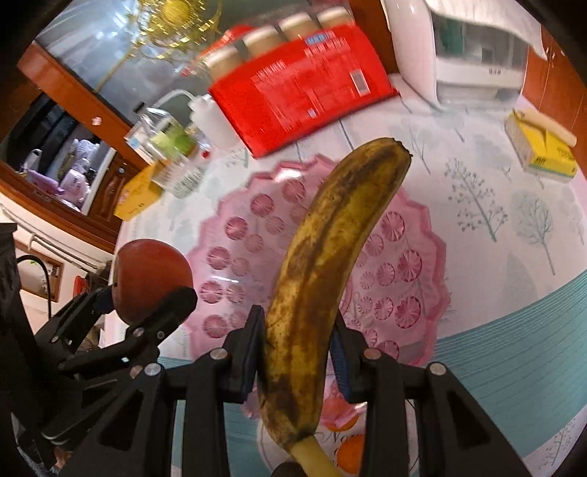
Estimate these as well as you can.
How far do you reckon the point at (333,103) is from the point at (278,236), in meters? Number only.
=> 0.233
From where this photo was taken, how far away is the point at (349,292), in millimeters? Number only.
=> 241
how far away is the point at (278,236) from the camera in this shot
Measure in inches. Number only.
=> 11.1
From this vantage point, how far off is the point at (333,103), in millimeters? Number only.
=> 296
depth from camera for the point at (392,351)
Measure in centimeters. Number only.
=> 16.2
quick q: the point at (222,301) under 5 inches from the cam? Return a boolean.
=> False
